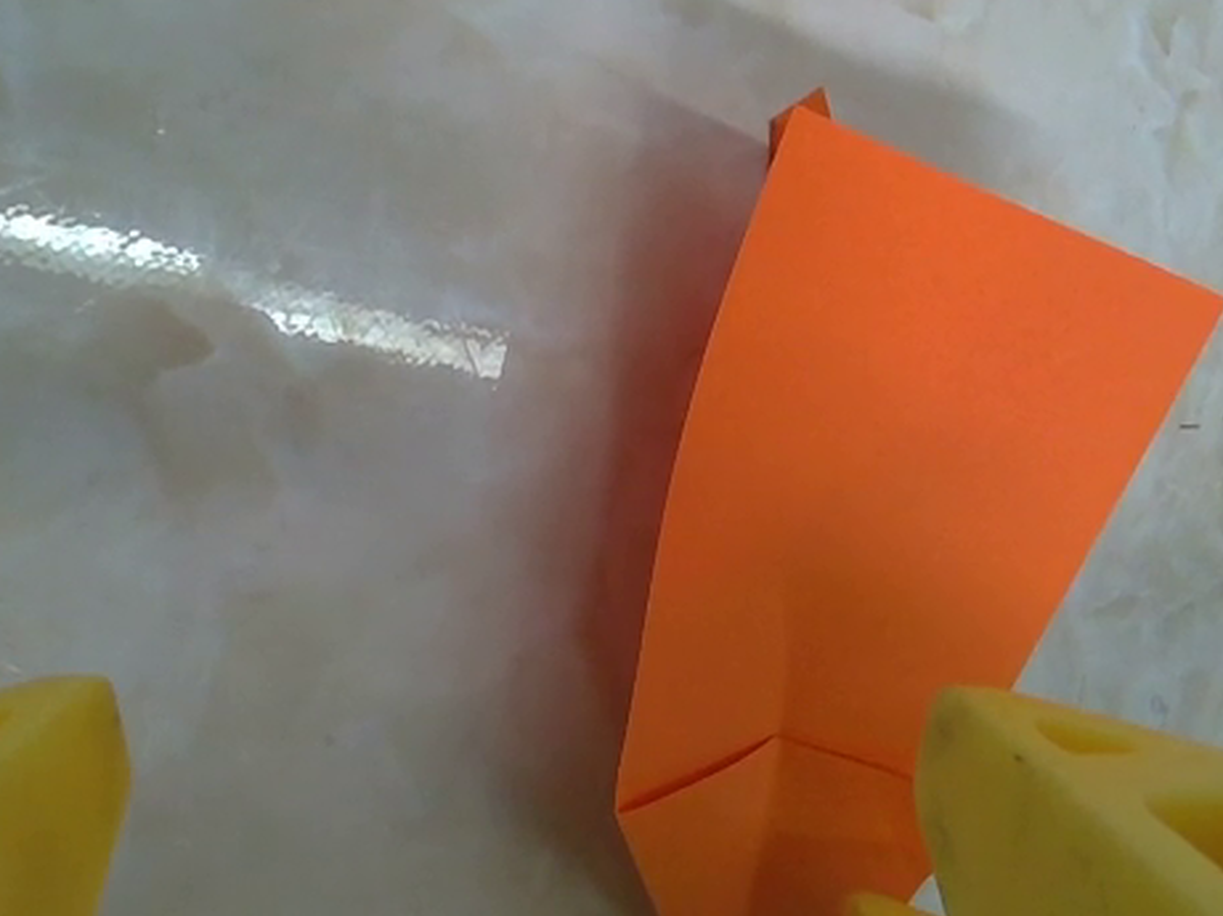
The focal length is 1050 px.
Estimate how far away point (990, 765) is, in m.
0.080
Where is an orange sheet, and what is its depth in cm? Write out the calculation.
Position in the image: (943, 375)
Edge pixels: (656, 903), (1006, 202)
Span in pixels = √((1006 − 656)² + (903 − 202)²) = 784 px
True span ≈ 12.0 cm
Distance from the camera = focal length × true span / span in pixels = 1050 × 12.0 / 784 = 16.1 cm
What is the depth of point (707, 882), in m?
0.165
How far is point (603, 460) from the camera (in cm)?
16.5
